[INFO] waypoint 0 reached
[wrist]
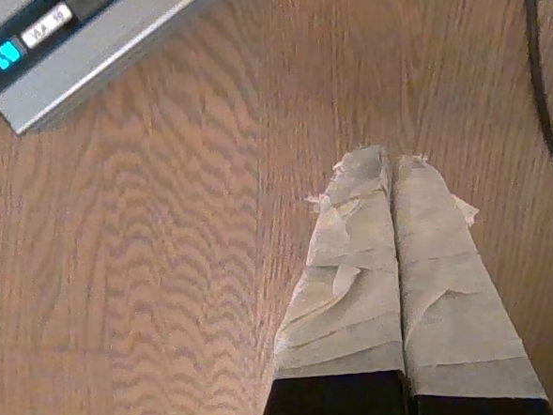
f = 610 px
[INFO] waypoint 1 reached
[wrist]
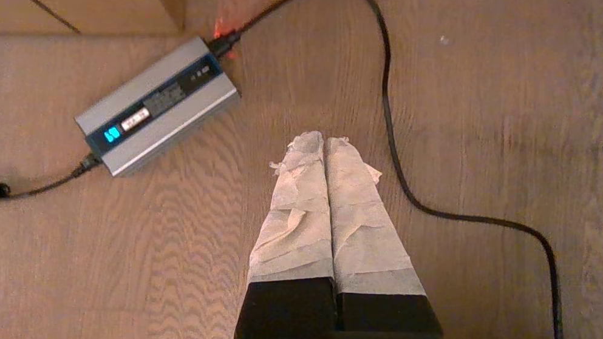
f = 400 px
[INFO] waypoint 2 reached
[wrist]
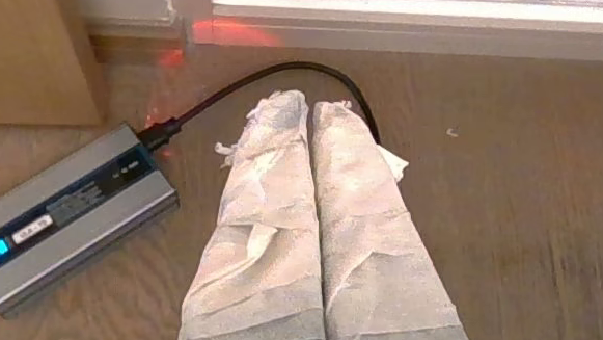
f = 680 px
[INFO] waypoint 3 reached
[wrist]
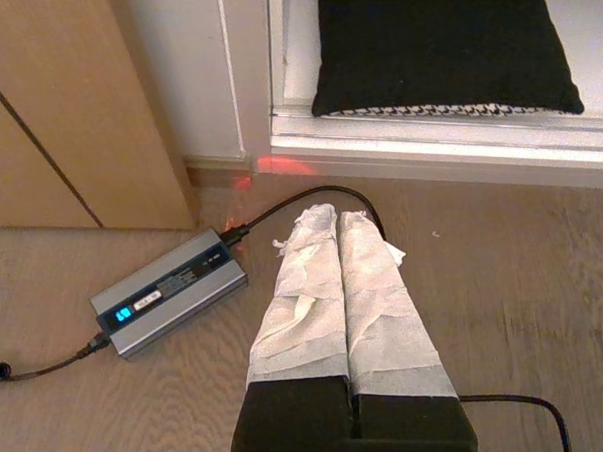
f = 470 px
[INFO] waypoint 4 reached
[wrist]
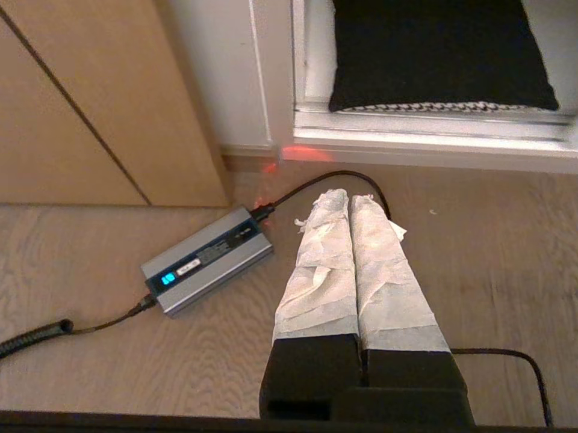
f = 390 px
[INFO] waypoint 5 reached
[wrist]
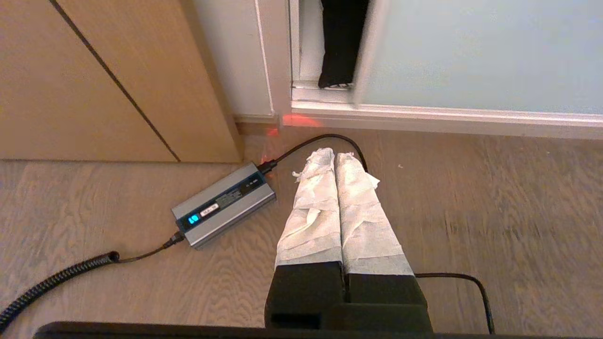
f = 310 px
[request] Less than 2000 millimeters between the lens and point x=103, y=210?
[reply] Yep
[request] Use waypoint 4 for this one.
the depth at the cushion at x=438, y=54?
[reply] The distance between the lens and the cushion at x=438, y=54 is 768 millimeters.
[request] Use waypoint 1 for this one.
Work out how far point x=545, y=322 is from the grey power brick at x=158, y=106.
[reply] As the crow flies, point x=545, y=322 to the grey power brick at x=158, y=106 is 668 millimeters.
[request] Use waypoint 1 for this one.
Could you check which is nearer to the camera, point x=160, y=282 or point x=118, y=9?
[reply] Point x=160, y=282 and point x=118, y=9 differ in depth, and the closer of them is point x=118, y=9.
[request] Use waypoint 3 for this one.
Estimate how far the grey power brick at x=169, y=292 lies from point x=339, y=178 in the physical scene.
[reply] The straight-line distance between point x=339, y=178 and the grey power brick at x=169, y=292 is 366 millimeters.
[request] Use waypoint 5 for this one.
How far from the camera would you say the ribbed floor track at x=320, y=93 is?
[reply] Measured from the camera, the ribbed floor track at x=320, y=93 is 816 millimeters away.
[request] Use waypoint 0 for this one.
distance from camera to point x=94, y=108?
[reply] The depth of point x=94, y=108 is 534 millimeters.
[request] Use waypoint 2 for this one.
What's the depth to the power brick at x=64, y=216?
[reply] The distance from the camera to the power brick at x=64, y=216 comes out to 689 millimeters.
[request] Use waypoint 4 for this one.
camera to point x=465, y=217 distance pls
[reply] From where the picture was taken, point x=465, y=217 is about 786 millimeters away.
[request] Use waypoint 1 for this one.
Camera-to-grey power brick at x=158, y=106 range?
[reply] The depth of the grey power brick at x=158, y=106 is 559 millimeters.
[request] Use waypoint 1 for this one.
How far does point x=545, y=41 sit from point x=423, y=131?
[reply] Measured point to point, point x=423, y=131 and point x=545, y=41 are 246 millimeters apart.
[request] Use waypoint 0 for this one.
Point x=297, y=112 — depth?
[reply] The distance from the camera to point x=297, y=112 comes out to 520 millimeters.
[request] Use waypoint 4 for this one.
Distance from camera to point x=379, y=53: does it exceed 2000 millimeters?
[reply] Nope
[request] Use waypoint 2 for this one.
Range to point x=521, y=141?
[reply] The camera is separated from point x=521, y=141 by 832 millimeters.
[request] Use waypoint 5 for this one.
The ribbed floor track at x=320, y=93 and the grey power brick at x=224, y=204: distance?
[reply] The straight-line distance between the ribbed floor track at x=320, y=93 and the grey power brick at x=224, y=204 is 380 millimeters.
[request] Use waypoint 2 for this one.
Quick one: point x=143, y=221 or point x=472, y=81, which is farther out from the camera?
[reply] Depth comparison of point x=472, y=81 and point x=143, y=221: the farther is point x=472, y=81.
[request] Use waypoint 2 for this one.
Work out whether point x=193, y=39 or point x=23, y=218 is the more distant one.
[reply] Seen from the camera, of point x=193, y=39 and point x=23, y=218 the further one is point x=193, y=39.
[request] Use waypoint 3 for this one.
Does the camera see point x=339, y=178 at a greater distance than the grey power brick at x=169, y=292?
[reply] Yep
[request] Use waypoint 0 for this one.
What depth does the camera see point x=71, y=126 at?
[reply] The photo places point x=71, y=126 at a depth of 539 millimeters.
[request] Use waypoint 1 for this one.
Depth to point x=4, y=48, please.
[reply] The camera is separated from point x=4, y=48 by 603 millimeters.
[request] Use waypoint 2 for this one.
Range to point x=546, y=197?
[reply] Measured from the camera, point x=546, y=197 is 806 millimeters away.
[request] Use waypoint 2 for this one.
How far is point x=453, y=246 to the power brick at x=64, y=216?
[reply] Taking depth into account, point x=453, y=246 and the power brick at x=64, y=216 are 423 millimeters apart.
